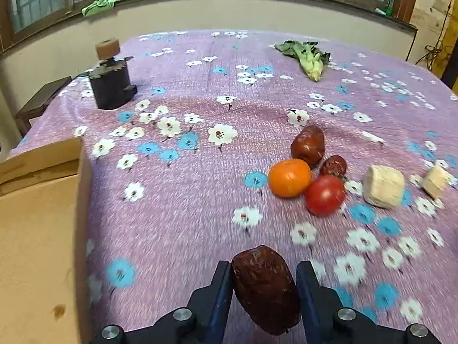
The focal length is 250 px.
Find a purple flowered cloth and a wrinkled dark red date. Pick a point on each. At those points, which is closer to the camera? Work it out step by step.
Purple flowered cloth: at (181, 222), depth ≈ 17.5 cm
Wrinkled dark red date: at (266, 290), depth ≈ 10.6 cm
Comparison: 10.6 < 17.5
Answer: wrinkled dark red date
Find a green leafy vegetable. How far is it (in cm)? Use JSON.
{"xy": [308, 57], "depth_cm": 36.9}
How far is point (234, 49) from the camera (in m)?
0.419
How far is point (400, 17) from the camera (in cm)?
89.9
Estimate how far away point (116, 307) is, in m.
0.129
